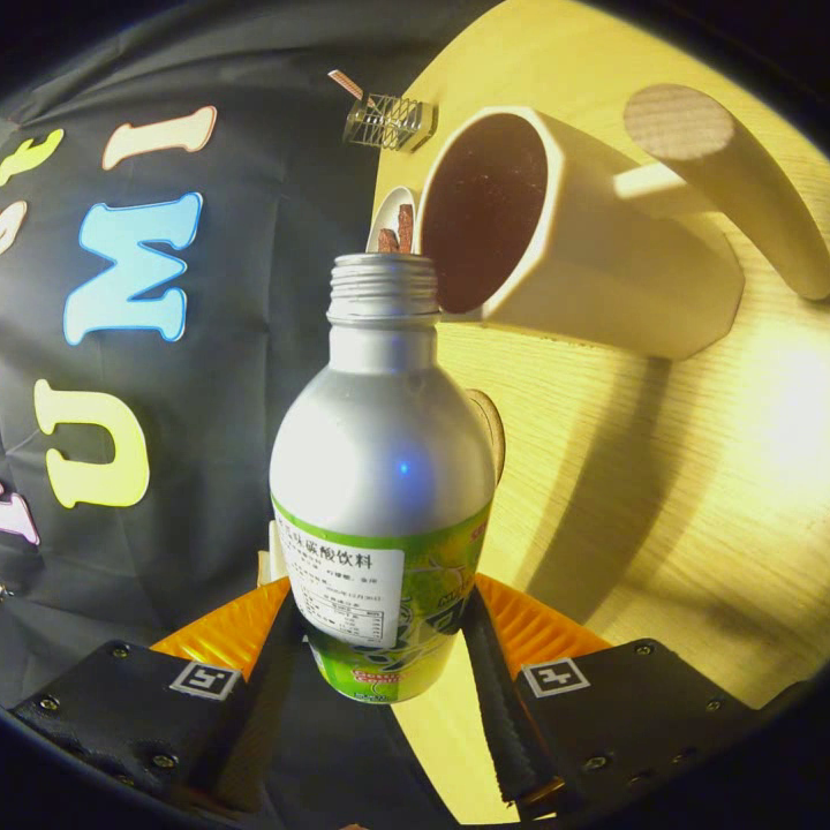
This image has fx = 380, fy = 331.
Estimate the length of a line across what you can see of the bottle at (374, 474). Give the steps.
Real size ~ 5.8 cm
Edges: (273, 453), (491, 500)
Size in pixels = sqrt((491 - 273)**2 + (500 - 453)**2) = 223 px
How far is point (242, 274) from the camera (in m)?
0.609
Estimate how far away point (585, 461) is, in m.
0.200
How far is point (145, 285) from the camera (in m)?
0.564
